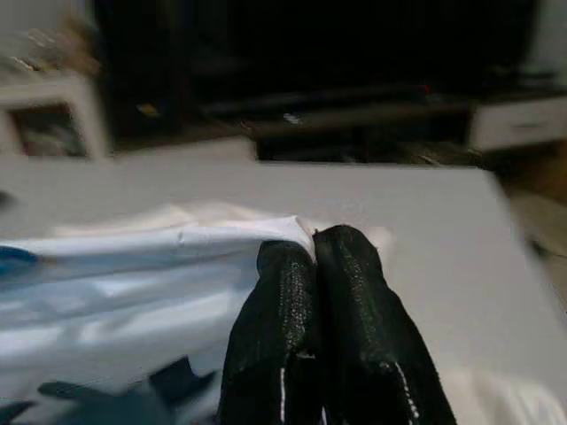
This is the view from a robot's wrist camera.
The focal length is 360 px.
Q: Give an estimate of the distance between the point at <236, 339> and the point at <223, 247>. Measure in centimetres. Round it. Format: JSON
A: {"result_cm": 4}
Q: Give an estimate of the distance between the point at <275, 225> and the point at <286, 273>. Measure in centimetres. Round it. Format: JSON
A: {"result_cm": 2}
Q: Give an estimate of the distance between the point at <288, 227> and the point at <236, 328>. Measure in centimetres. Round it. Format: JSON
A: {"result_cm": 3}
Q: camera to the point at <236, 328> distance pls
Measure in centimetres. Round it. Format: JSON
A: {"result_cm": 7}
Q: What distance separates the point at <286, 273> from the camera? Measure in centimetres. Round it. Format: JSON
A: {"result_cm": 7}
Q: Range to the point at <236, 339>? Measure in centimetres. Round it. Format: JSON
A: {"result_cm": 6}
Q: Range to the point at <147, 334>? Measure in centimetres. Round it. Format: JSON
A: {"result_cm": 11}
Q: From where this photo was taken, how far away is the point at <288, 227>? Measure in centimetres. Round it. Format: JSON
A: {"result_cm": 9}
